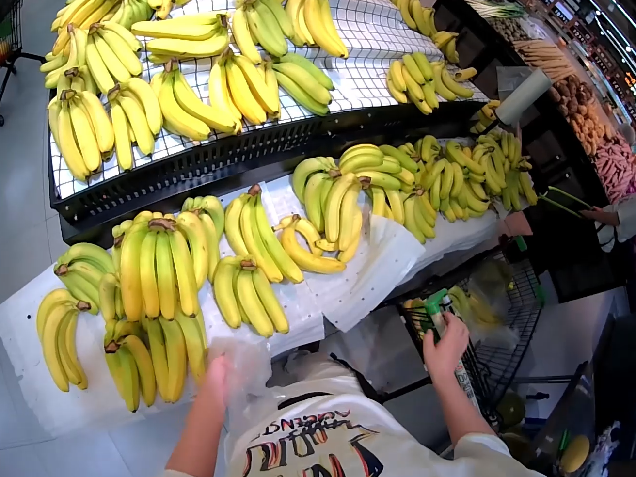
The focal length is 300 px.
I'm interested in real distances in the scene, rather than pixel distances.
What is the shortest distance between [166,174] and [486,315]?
1.319 m

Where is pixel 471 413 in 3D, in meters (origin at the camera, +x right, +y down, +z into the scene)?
(0.303, 0.327, 0.443)

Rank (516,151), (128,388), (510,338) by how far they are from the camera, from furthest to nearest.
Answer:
(516,151) > (510,338) > (128,388)

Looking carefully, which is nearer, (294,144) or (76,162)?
(76,162)

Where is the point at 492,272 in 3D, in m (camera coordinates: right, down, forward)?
(0.800, 0.144, 1.189)

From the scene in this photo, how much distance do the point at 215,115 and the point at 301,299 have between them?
518mm

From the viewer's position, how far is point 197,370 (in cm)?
60.7

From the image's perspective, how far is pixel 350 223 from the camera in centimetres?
83.4

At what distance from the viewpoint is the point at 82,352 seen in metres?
0.562

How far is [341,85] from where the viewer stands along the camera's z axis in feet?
2.627

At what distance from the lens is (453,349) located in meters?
0.554

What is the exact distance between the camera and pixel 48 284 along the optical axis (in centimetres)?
59.5

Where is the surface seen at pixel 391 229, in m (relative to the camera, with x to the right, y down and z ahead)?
(0.212, -0.026, 0.843)

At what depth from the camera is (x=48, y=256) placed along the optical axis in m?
1.305

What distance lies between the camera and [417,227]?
0.957m

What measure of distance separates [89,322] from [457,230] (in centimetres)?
127.0

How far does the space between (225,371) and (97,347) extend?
396mm

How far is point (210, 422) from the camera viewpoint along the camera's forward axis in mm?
437

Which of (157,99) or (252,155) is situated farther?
(252,155)

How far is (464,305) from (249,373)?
3.448 feet

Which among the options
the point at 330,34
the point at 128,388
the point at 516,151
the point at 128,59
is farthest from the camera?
the point at 516,151

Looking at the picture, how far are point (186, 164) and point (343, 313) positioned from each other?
55.8 centimetres
